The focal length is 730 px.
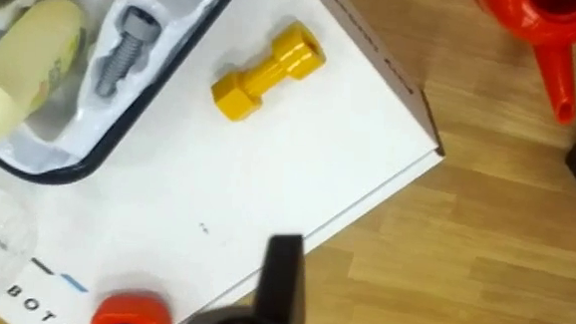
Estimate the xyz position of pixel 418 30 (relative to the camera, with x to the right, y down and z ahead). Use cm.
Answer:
(9.9, -10.0, 55.1)

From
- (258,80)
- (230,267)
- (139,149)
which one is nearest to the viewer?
(258,80)

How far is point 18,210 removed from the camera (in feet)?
1.655

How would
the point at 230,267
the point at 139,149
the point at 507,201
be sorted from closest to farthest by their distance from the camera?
the point at 139,149 < the point at 230,267 < the point at 507,201

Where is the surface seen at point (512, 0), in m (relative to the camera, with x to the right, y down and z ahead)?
(0.145, -0.104, 0.459)

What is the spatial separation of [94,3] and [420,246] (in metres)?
0.360

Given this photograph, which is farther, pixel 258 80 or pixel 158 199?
pixel 158 199

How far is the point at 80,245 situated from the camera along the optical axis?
0.523 meters

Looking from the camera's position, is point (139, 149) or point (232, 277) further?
point (232, 277)

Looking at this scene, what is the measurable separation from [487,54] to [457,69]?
1.01 inches

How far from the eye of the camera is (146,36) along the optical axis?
0.398 metres

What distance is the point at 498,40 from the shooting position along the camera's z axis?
1.813 feet

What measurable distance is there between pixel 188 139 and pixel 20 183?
0.364ft

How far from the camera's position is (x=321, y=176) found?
1.611 feet

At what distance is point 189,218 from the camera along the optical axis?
512 millimetres

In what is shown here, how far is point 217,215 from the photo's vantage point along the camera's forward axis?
510 millimetres

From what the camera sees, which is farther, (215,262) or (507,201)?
(507,201)

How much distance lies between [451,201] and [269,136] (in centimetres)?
21.6

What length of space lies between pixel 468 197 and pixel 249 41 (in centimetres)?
26.8

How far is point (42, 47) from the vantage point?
15.19 inches

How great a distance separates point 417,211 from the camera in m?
0.630

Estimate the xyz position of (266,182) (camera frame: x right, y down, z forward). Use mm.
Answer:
(-14, 14, 496)

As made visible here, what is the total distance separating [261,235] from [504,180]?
227mm
